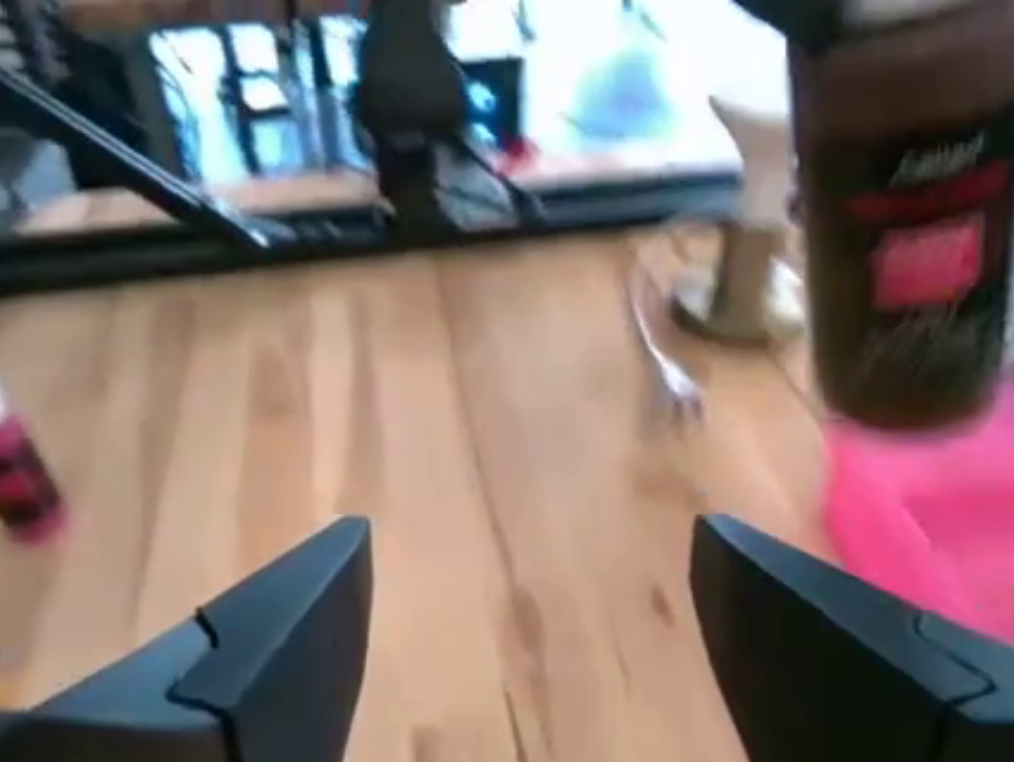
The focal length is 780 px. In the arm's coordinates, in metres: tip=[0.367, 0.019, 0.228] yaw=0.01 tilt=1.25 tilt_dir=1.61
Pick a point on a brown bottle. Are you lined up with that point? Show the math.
Brown bottle: at (910, 217)
Going straight down, the gripper lands: below the image
Error right in the image: about 0.061 m
Error up in the image: about 0.045 m
Image right, in the arm's axes = (cos(yaw), sin(yaw)) = (cos(0.01), sin(0.01)) = (1.000, 0.010)
Image up, in the arm's axes = (-sin(yaw), cos(yaw)) = (-0.010, 1.000)
Move = error right * image right + error up * image up = 0.061 * (1.000, 0.010) + 0.045 * (-0.010, 1.000) = (0.061, 0.046) m
Target = tip + move = (0.367, 0.019) + (0.061, 0.046) = (0.428, 0.065) m
Length of the move = sqrt(0.061^2 + 0.046^2) = 0.076 m
Lined up (within 0.02 m)? 0.076 >= 0.02, so no
